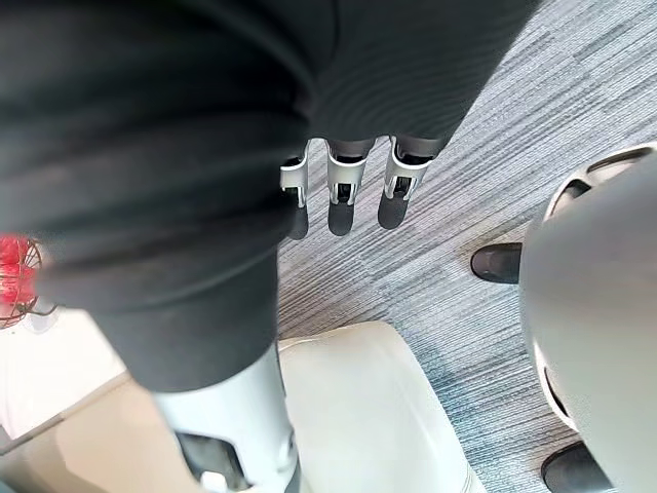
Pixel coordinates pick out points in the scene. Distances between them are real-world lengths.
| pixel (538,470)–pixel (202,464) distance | 62 cm |
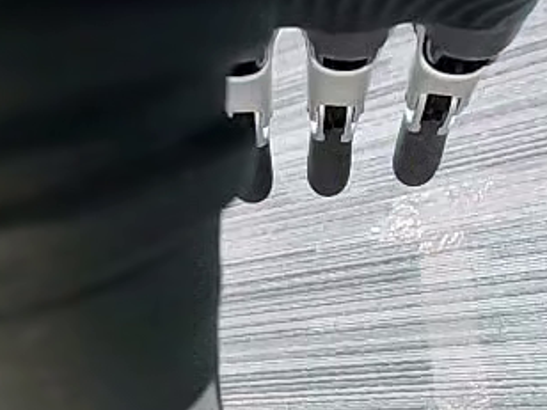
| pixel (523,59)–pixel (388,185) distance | 19 cm |
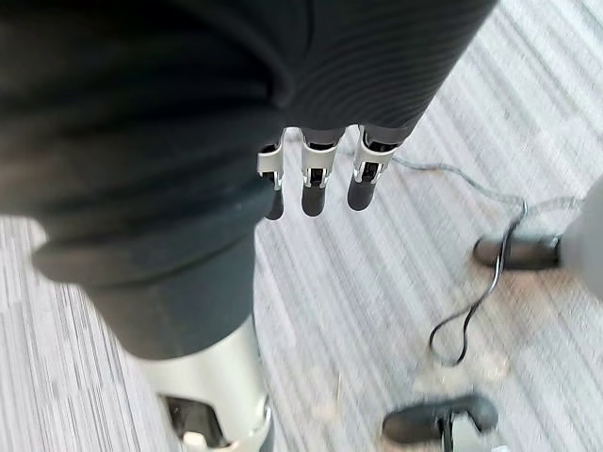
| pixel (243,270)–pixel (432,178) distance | 54 cm |
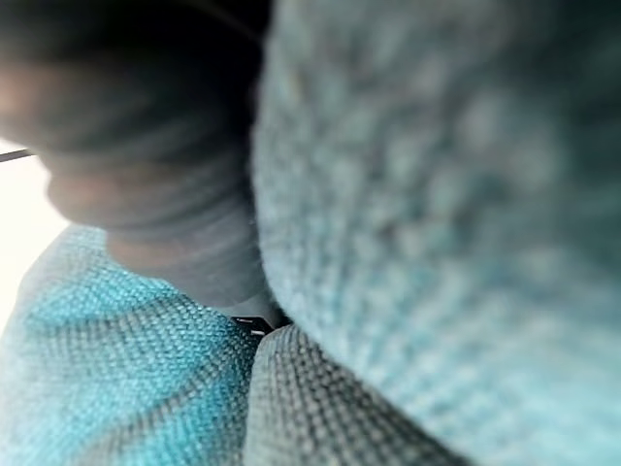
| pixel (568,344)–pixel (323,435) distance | 4 cm |
